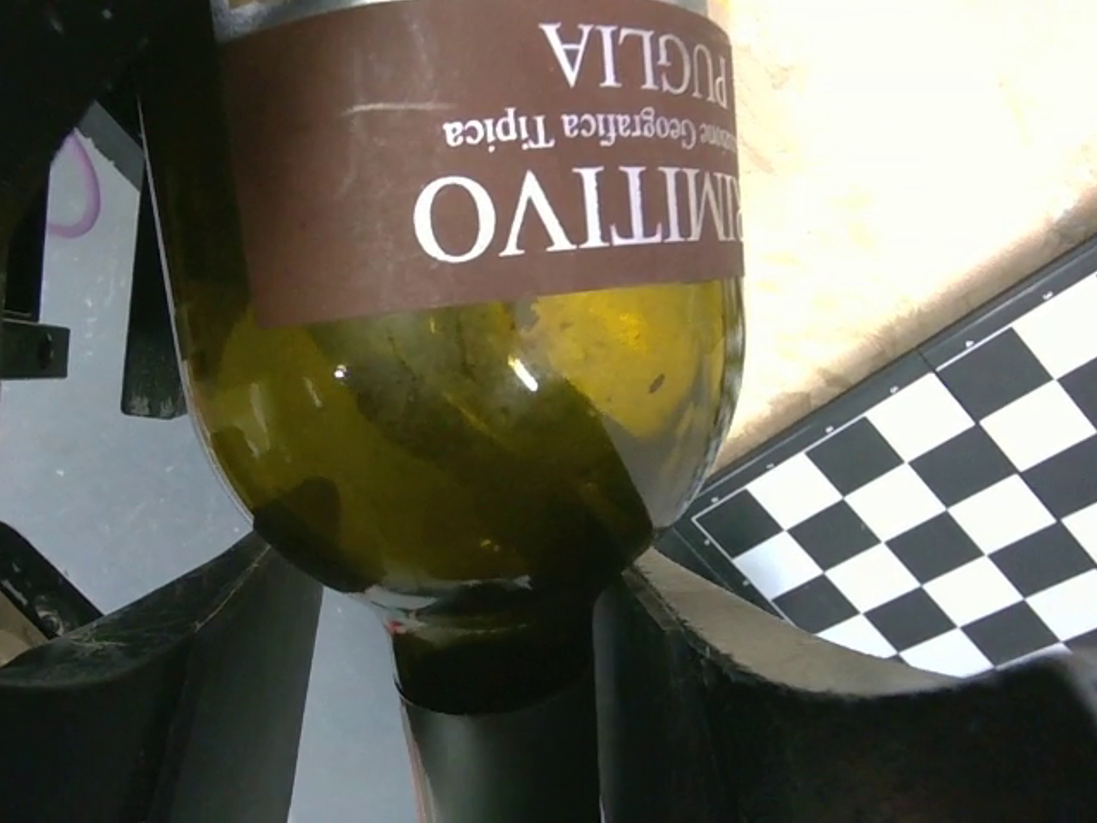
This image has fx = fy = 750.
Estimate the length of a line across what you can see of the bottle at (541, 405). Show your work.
True size ≈ 7.6 cm
Edges: (193, 412), (733, 402)
Size in pixels = √((733 - 193)² + (412 - 402)²) = 540 px
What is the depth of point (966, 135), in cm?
33.2
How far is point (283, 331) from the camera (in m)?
0.088
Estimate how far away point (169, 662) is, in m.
0.069
